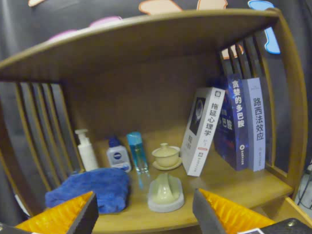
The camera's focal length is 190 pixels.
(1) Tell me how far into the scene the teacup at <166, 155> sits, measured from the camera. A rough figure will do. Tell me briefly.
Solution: 507 millimeters from the camera.
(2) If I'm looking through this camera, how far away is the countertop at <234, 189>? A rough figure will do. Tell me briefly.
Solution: Around 361 millimeters.
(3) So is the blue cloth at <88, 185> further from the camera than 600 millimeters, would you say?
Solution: nope
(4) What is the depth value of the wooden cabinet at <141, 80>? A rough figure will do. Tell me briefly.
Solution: The wooden cabinet at <141, 80> sits about 593 millimeters away.
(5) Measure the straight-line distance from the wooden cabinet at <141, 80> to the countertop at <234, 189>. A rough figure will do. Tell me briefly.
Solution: 448 millimeters or so.
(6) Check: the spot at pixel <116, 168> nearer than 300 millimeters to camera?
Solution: nope
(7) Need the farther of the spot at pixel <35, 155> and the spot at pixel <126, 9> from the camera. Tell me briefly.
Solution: The spot at pixel <126, 9>, by depth.
